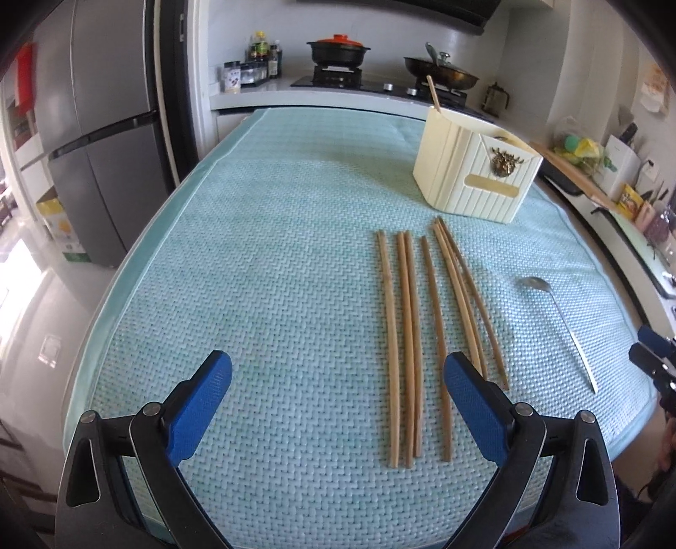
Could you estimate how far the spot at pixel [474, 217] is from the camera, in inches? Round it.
13 in
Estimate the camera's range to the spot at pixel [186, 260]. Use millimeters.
237 mm
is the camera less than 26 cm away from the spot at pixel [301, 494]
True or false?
true
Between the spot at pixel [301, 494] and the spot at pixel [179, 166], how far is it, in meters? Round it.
0.94 m
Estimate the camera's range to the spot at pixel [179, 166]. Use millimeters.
718 mm
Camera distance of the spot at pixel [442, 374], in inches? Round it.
7 in
